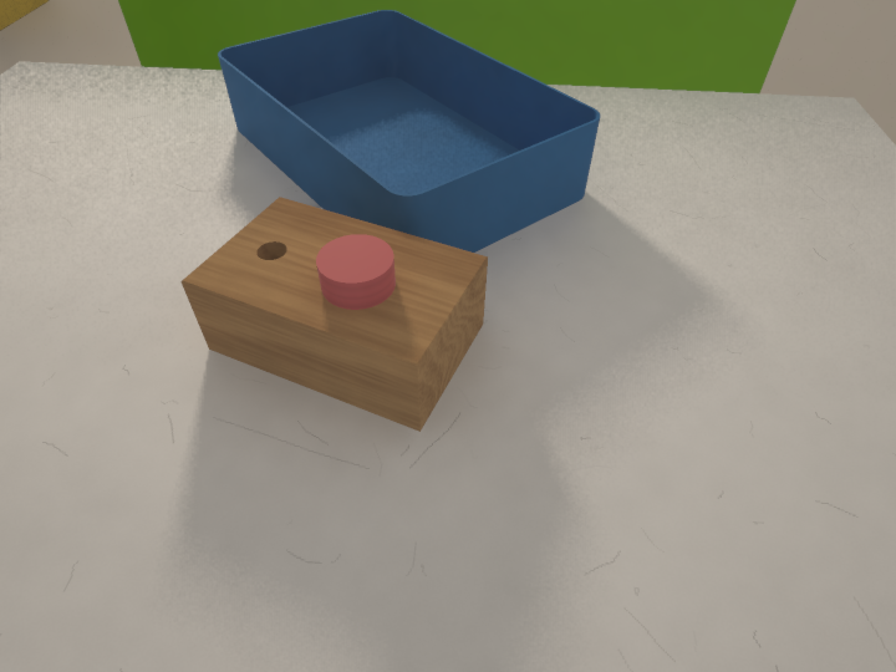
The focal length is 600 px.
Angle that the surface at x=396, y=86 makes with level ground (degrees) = 1
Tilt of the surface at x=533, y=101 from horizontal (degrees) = 90
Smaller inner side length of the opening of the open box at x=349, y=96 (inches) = 5.7
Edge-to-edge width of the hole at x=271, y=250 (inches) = 0.5
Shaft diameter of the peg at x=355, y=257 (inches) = 1.3
